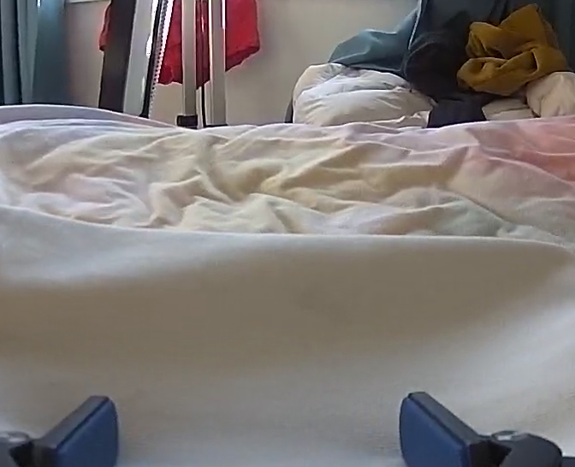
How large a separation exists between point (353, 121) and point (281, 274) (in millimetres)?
962

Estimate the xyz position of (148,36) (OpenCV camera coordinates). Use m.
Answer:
(-0.233, -0.337, 1.030)

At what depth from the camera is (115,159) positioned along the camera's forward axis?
1.629 feet

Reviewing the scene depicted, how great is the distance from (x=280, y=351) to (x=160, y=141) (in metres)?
0.407

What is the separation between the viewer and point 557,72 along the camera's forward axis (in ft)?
3.647

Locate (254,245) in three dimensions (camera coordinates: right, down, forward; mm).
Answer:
(-11, 4, 210)

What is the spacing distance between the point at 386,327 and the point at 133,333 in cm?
7.7

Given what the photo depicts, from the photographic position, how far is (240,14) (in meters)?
1.507

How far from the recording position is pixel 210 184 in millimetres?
483

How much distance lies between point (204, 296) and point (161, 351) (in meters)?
0.024

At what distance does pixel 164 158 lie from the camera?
1.699ft

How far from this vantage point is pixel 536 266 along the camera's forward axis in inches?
8.69

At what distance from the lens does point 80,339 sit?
170 millimetres

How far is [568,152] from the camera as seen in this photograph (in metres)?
0.509

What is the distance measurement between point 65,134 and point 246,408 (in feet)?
1.467

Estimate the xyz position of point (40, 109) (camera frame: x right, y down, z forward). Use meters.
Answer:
(-0.261, -0.135, 0.634)

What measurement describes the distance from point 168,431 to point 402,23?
1410 millimetres

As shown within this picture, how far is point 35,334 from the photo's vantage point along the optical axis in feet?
0.545
